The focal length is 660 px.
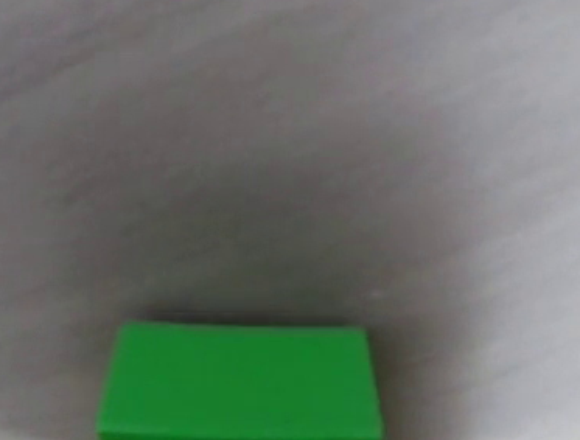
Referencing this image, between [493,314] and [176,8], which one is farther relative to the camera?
[493,314]

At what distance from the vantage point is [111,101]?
0.224ft

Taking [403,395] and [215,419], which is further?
[403,395]

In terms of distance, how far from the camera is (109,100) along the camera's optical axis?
0.07 m

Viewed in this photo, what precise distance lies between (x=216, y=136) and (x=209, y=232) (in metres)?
0.01

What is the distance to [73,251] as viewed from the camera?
0.256 feet

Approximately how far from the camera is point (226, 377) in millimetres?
74

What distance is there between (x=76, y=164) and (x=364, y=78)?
3.4 centimetres

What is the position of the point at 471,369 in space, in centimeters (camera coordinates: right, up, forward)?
(2.7, -2.2, 9.0)

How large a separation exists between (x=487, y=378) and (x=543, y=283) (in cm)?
1.8

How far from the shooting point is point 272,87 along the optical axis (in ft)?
0.22

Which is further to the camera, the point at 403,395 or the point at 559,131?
the point at 403,395

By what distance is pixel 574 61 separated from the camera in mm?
68

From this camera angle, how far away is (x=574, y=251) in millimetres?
81

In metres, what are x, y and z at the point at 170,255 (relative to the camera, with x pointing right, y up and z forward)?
(-0.014, -0.004, 0.079)

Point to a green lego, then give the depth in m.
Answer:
[241,415], 0.069 m

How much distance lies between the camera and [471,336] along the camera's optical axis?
87mm

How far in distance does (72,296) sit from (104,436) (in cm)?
2.2
